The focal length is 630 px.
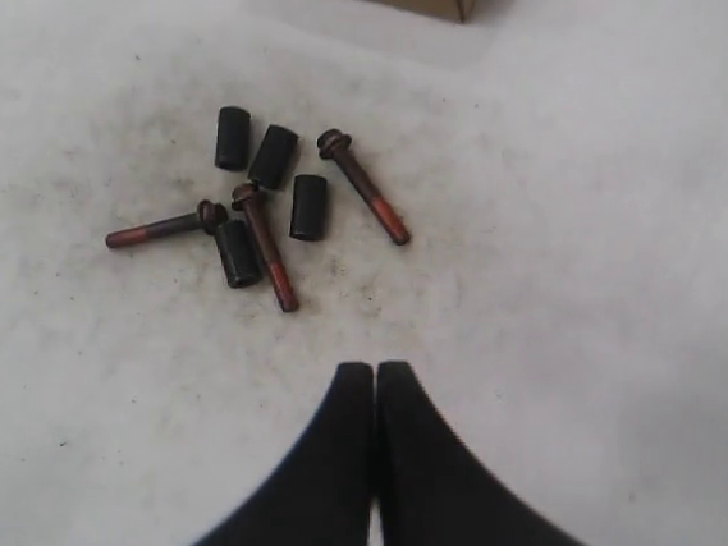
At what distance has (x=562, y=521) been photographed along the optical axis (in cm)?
28.5

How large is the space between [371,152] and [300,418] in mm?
145

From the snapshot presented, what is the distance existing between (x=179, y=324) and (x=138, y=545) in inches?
4.40

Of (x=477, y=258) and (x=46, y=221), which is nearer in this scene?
(x=477, y=258)

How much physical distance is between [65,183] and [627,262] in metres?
0.325

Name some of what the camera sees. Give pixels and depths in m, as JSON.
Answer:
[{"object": "black cylindrical sleeves", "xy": [307, 205], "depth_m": 0.330}]

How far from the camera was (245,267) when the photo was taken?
1.090 ft

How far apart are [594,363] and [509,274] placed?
0.056 metres

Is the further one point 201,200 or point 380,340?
point 201,200

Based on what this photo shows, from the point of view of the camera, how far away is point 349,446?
0.087m

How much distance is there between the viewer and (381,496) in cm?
10.3

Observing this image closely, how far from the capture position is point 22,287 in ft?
1.253

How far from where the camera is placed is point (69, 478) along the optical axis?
13.78 inches

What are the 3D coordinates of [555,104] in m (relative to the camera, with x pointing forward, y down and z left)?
(0.322, -0.088, -0.100)

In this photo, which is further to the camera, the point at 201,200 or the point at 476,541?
the point at 201,200

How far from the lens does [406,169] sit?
0.336 m

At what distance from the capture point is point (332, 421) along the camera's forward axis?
94mm

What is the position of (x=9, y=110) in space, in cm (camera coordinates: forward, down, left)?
(41.1, -10.6, 23.1)
